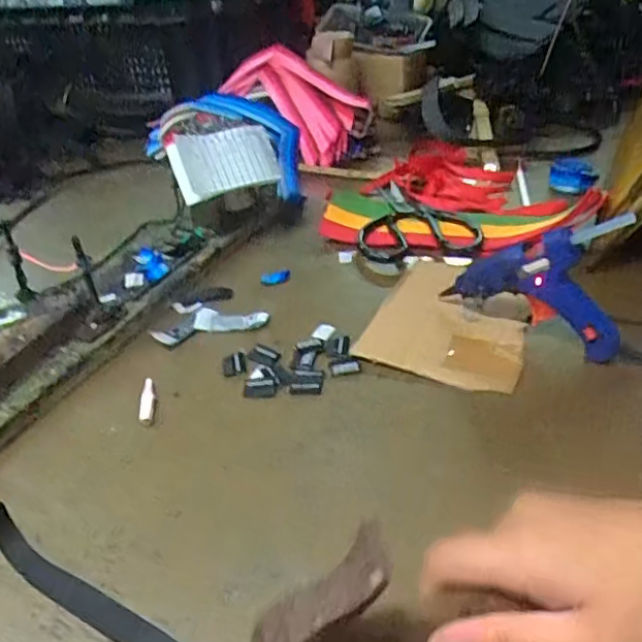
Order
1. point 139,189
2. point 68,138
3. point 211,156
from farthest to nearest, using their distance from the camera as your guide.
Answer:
1. point 68,138
2. point 139,189
3. point 211,156

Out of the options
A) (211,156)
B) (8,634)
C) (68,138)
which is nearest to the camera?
(8,634)

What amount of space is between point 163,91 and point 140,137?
0.138m

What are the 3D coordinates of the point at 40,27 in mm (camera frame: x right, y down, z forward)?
(-442, -463, 980)

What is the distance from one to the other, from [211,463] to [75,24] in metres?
0.882

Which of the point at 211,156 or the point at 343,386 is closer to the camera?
the point at 343,386

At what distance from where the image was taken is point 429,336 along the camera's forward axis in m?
0.517

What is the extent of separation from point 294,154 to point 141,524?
24.23 inches

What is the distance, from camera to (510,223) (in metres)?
0.674

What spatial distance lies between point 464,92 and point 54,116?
650 mm

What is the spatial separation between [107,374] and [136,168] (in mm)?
484

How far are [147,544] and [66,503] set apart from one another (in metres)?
0.066

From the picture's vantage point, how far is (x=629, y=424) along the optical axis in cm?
44.0

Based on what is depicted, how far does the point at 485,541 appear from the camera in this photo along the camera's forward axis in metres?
0.245

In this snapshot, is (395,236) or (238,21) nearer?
(395,236)

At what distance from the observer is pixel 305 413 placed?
0.456 m

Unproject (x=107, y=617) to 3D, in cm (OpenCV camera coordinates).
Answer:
(-11.3, 15.8, 33.1)

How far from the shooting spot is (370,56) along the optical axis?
1001 millimetres

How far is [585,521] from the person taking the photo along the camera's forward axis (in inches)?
9.40

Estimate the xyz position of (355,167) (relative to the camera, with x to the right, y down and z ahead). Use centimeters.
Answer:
(4.7, -20.9, 84.7)

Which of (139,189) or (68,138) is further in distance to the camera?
(68,138)

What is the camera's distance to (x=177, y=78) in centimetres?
104.6

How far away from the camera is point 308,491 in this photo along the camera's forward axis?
1.315ft
